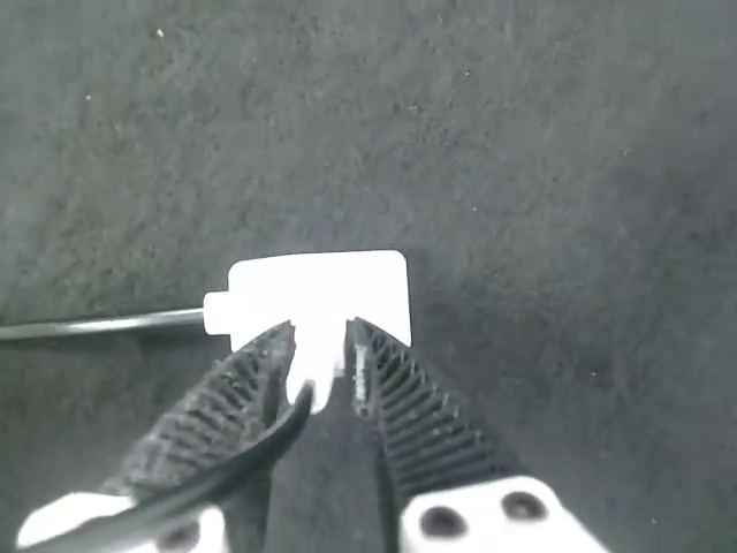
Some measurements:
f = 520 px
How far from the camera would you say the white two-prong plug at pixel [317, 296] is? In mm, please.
Approx. 136 millimeters
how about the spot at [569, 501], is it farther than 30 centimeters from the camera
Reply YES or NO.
NO
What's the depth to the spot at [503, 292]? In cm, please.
Approx. 16 centimeters
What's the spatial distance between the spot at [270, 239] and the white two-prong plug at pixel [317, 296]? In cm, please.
Approx. 3 centimeters
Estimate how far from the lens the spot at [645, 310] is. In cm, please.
Approx. 16 centimeters
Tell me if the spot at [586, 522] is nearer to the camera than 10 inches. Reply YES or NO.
YES
